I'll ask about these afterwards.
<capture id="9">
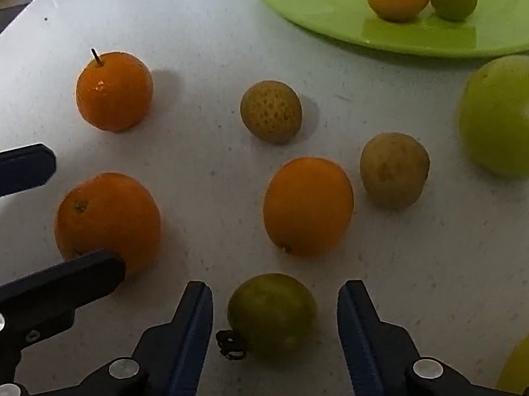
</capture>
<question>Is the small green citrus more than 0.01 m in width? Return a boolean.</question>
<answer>true</answer>
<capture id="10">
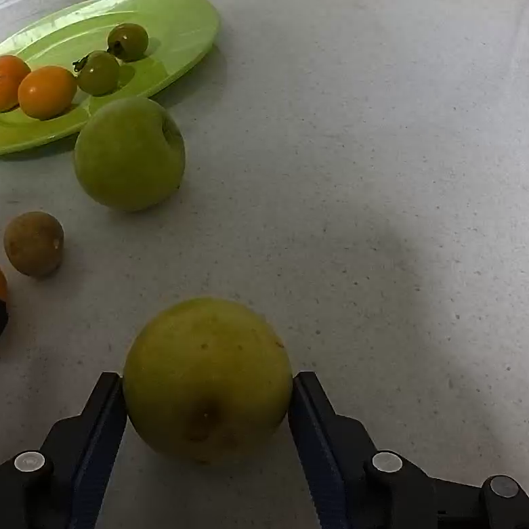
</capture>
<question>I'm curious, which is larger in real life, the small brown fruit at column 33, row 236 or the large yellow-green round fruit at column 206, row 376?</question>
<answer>the large yellow-green round fruit</answer>
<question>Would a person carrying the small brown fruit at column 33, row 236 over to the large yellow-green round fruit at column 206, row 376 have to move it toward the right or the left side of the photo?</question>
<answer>right</answer>
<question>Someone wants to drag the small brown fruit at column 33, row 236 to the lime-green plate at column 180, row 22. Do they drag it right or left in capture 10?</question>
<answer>right</answer>
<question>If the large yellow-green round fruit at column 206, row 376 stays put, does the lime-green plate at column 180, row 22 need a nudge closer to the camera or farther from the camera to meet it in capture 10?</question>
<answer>closer</answer>
